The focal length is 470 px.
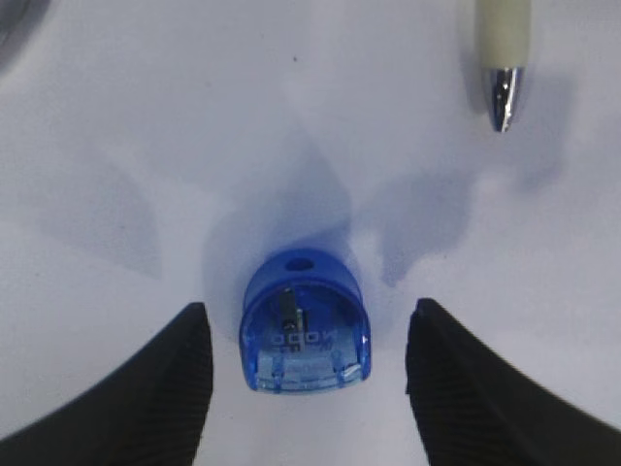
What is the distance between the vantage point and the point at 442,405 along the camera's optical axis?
9.5cm

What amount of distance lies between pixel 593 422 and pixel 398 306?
79mm

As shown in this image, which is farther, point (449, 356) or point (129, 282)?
point (129, 282)

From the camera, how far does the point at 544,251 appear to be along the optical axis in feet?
0.465

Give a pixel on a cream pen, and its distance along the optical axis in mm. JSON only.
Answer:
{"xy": [504, 58], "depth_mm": 114}

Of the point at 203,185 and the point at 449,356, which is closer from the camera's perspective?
the point at 449,356

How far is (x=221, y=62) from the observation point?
0.393 feet

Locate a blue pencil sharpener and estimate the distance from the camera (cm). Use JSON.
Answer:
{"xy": [304, 324], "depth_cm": 12.7}

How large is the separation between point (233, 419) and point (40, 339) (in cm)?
6.5

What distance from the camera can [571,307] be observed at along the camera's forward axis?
14.9cm

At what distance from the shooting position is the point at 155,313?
5.66 inches

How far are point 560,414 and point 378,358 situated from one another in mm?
85

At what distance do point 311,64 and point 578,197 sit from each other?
0.084 meters

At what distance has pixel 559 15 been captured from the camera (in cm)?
11.9

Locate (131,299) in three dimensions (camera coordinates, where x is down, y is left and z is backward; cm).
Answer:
(2.5, 5.4, -14.2)

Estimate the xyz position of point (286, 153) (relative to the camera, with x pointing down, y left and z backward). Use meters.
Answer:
(-0.016, 0.007, -0.128)

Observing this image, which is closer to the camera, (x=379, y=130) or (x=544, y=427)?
(x=544, y=427)

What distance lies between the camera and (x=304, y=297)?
12.4 centimetres

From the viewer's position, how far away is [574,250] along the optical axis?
142mm
